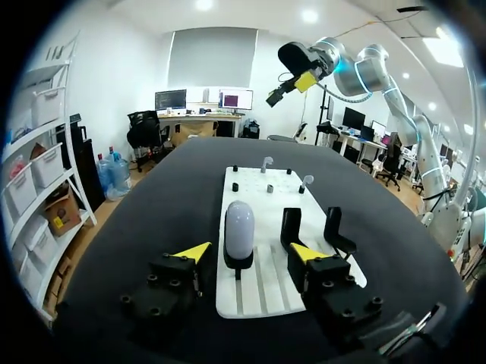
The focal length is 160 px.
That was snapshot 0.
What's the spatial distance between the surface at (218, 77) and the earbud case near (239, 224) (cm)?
293.1
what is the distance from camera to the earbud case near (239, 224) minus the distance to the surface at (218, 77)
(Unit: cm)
-216.5
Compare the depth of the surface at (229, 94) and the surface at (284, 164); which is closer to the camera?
surface at (284, 164)
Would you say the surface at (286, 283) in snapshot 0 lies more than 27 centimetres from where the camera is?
no
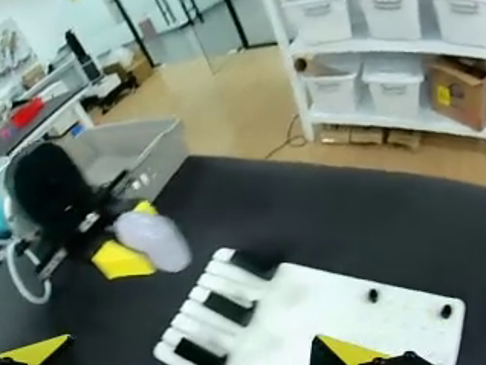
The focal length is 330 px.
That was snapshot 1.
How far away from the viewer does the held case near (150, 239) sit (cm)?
20.7
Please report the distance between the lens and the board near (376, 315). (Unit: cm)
27.5
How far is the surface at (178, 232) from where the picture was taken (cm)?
21.6
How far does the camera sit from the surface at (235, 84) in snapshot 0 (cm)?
237.8
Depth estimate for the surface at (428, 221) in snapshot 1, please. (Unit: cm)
34.4
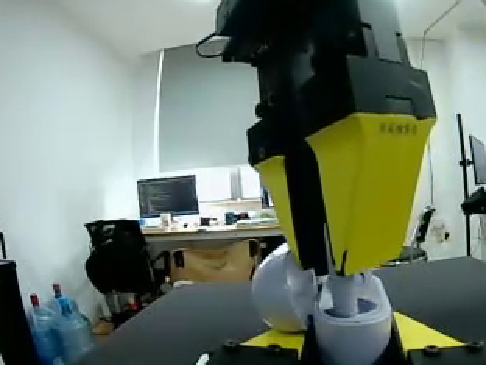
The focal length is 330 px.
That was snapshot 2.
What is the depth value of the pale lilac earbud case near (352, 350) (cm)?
7.5
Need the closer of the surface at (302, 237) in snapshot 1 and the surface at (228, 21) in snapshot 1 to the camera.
surface at (302, 237) in snapshot 1
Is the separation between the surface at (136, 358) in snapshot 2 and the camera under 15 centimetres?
no
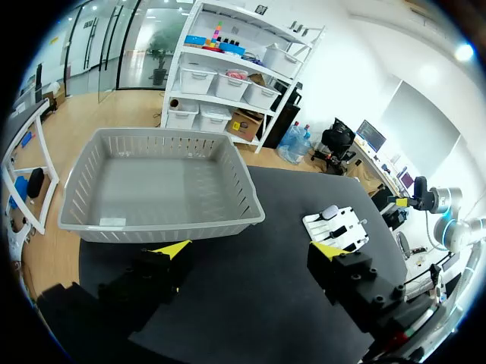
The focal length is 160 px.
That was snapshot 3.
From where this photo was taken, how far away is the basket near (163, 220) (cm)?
26.1
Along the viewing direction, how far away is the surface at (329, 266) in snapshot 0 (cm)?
6.7
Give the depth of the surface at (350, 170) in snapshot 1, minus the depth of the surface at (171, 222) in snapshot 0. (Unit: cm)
25.7
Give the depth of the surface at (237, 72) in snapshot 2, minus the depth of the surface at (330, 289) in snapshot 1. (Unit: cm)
274.7
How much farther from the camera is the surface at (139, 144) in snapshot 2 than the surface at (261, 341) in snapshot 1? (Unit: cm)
295.5
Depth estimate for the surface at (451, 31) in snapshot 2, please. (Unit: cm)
251.2
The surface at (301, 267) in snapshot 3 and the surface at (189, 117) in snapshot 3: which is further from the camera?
surface at (189, 117) in snapshot 3
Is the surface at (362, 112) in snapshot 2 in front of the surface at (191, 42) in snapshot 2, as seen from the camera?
yes
